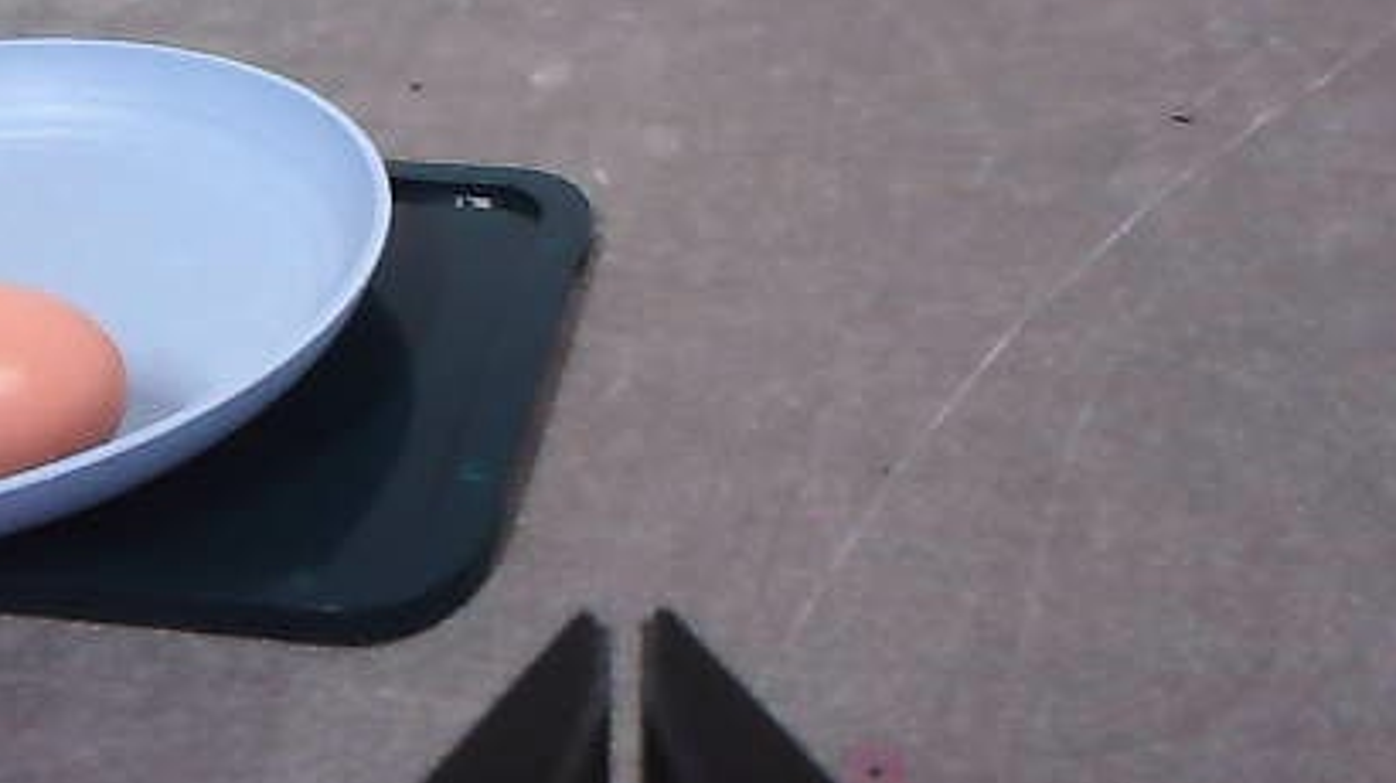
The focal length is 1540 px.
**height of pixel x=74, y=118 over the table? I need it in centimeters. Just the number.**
1.9

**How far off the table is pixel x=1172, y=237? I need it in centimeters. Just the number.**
0.0

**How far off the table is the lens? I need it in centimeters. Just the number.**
20.9

